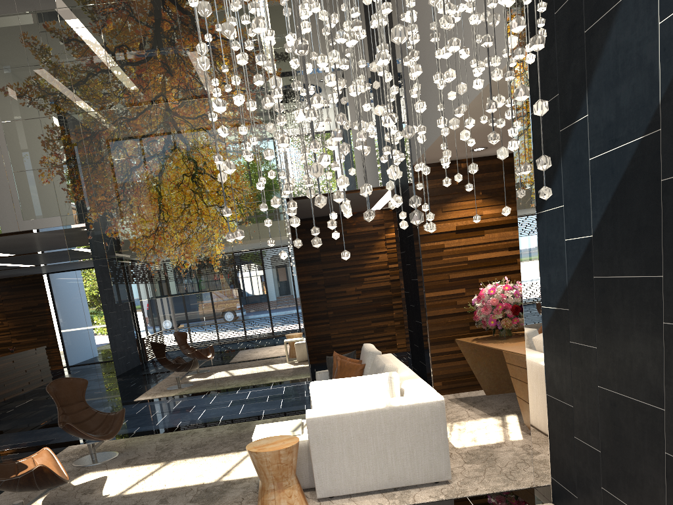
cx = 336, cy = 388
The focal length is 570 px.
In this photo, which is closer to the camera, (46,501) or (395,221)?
(46,501)

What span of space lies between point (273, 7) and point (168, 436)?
17.1ft

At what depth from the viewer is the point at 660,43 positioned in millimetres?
2112

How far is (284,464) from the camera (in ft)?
13.2

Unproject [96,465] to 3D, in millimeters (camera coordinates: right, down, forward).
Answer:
(-2558, 814, 6035)

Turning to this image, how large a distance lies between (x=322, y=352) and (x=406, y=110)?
9.76m

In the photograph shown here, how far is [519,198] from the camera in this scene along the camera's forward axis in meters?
3.62

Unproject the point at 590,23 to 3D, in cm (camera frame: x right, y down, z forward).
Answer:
(114, -165, 255)

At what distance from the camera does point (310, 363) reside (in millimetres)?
11360

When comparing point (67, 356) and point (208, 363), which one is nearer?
point (208, 363)

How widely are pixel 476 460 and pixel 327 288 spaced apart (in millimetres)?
7009

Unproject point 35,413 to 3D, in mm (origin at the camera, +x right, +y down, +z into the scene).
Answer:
(-5205, 424, 9788)

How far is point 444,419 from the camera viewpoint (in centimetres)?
418

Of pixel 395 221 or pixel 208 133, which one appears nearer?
pixel 208 133

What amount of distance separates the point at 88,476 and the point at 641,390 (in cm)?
504

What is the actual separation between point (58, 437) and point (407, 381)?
206 inches

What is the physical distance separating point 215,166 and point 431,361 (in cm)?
359

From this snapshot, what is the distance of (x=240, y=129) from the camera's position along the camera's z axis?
2.07m

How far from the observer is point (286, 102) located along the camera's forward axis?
7.72 m

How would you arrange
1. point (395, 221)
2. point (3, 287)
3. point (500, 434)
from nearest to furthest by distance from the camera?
point (500, 434)
point (395, 221)
point (3, 287)

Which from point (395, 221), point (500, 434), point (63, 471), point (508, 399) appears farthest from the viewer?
point (395, 221)

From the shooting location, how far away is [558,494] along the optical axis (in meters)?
3.64

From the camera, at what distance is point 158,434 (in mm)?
7066
